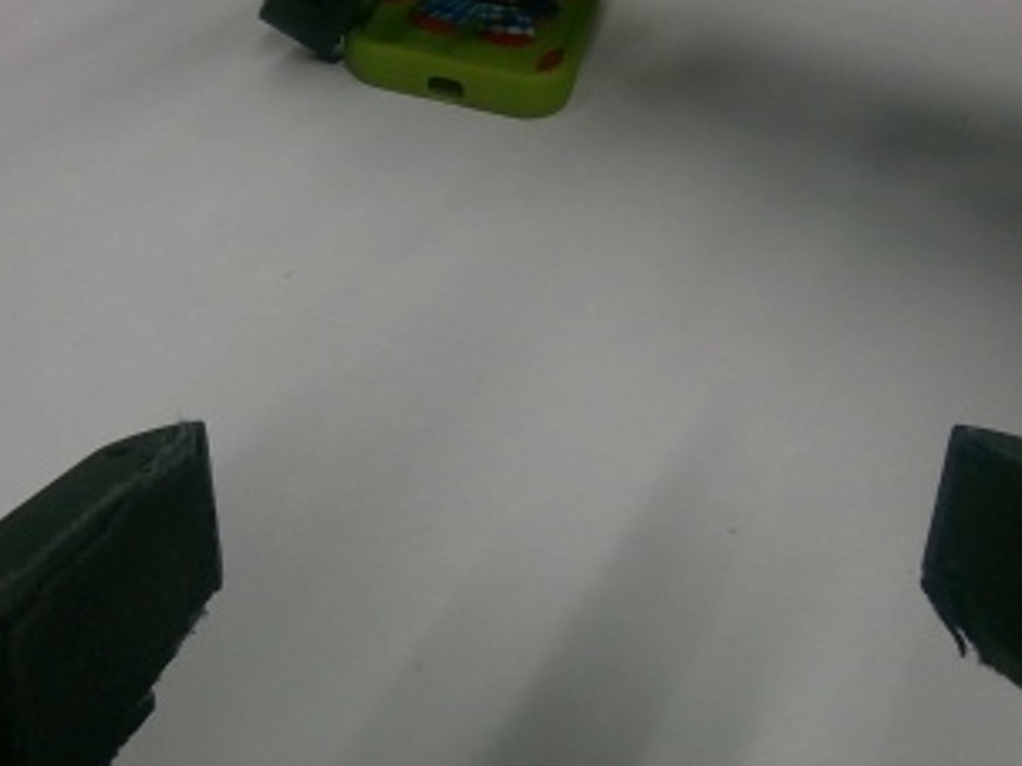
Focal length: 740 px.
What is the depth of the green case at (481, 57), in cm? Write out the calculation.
Actual size ~ 7.6 cm
Opposite edges: (345, 57), (581, 57)
Size in the image = 581 - 345 = 236 px
Depth = focal length * actual size / size in the image = 740 * 7.6 / 236 = 23.8 cm
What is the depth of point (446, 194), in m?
0.211
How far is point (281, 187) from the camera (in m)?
0.207
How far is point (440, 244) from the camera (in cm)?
20.1
